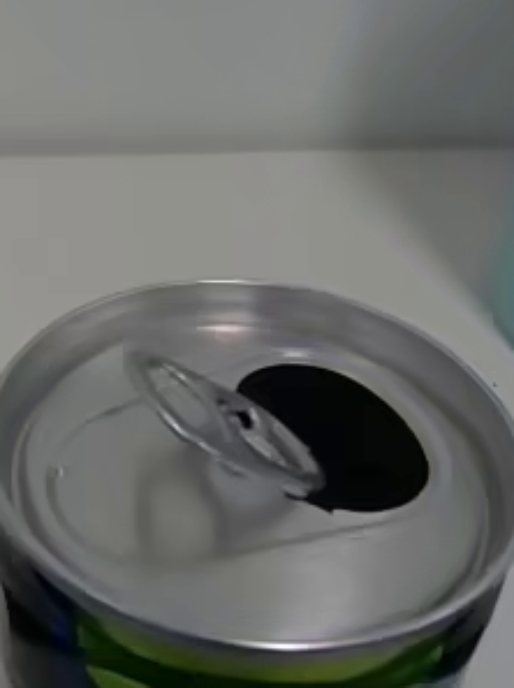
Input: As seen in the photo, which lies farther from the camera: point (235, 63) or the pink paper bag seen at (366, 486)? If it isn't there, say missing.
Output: missing
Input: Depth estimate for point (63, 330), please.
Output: 3.8 inches
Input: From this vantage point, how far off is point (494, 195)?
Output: 15.1 inches
